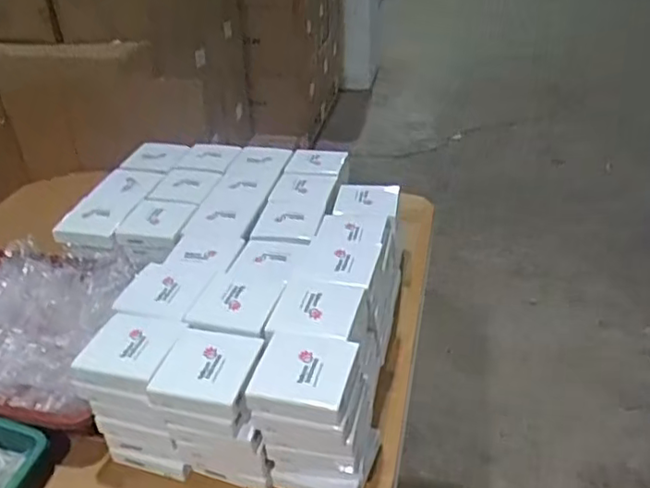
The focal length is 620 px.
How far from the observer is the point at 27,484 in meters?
0.619

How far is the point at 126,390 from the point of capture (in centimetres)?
58.6

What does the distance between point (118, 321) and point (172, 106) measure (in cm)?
69.8

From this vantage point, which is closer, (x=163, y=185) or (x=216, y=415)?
(x=216, y=415)

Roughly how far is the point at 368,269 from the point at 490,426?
106.6 centimetres

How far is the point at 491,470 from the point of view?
4.945 ft

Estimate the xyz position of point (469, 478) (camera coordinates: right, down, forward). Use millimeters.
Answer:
(343, 556, 1484)

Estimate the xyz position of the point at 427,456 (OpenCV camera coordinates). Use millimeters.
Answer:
(247, 513, 1513)

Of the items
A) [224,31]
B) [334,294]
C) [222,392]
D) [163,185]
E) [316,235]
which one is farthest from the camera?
[224,31]

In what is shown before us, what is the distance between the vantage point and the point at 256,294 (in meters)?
0.664

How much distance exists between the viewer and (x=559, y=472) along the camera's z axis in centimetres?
151.4

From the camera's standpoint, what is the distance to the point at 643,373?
1.679m

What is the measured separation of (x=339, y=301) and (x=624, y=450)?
1.281 metres

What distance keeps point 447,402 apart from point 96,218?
3.538 feet

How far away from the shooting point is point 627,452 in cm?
158.3

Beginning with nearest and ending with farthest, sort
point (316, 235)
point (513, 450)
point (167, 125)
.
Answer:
point (316, 235)
point (167, 125)
point (513, 450)

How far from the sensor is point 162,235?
0.818 metres

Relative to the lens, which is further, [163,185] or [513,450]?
[513,450]

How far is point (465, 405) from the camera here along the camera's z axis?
1.616 metres

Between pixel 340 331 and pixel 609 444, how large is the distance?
128.1 cm

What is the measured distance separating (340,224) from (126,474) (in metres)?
0.388

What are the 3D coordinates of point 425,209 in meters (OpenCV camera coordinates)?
(0.157, -0.054, 0.976)

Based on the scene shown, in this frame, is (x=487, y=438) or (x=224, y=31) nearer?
(x=487, y=438)
